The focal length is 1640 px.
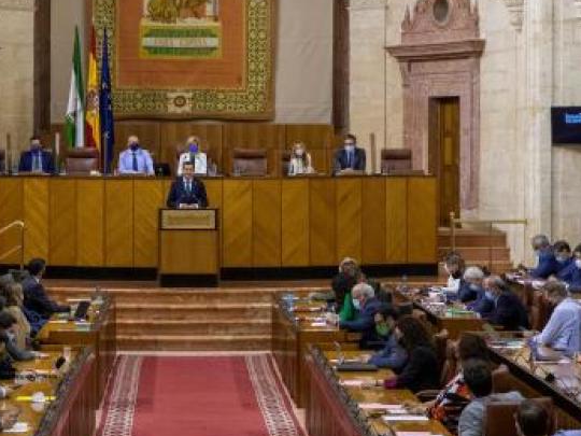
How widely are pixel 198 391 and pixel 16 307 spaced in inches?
114

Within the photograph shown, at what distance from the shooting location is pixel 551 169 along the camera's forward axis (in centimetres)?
2072

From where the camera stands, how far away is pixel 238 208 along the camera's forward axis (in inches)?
814

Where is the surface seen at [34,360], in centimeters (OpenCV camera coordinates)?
(-200, 111, 1277)

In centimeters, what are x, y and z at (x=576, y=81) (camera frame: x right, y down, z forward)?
(356, -171, 2064)

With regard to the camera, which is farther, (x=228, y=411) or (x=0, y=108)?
(x=0, y=108)

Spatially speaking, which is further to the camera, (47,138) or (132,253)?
(47,138)

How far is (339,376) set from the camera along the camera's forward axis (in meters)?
11.7

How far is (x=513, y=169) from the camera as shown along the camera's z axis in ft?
73.8

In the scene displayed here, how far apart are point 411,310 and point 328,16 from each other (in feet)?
44.2

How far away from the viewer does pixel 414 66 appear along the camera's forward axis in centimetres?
2459

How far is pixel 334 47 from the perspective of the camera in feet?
85.0

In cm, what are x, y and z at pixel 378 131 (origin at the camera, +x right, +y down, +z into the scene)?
(134, -132, 2515)

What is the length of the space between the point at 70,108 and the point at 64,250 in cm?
355

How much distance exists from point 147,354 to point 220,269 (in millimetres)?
2202

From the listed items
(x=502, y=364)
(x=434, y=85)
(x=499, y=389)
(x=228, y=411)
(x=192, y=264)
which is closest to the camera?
(x=499, y=389)

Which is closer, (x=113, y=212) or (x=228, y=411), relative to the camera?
(x=228, y=411)

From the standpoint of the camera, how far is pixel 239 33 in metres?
26.0

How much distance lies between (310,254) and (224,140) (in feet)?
16.9

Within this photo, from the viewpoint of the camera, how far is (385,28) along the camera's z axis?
82.3 ft

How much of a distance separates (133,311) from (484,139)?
640cm

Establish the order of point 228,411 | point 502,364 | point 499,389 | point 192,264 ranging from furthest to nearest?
point 192,264 → point 228,411 → point 502,364 → point 499,389

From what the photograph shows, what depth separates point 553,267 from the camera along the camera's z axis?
729 inches
